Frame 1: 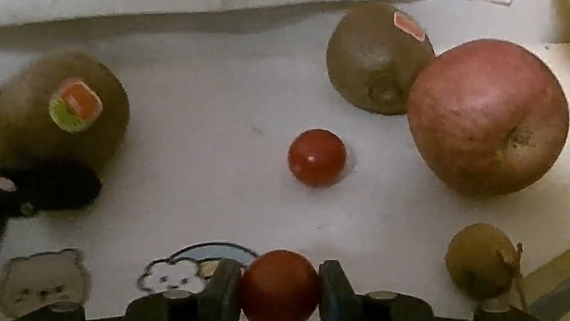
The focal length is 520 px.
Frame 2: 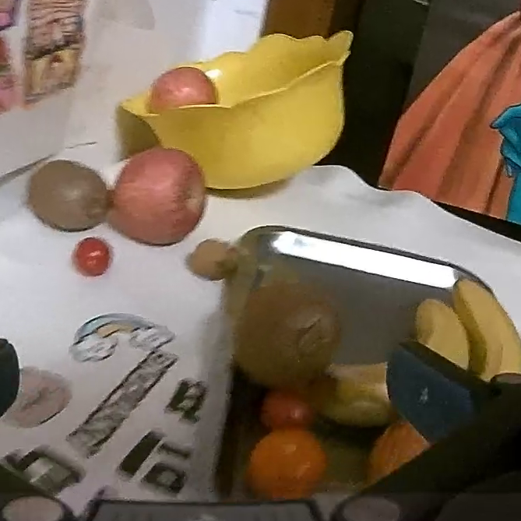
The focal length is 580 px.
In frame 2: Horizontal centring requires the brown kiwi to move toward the right.
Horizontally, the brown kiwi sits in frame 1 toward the right.
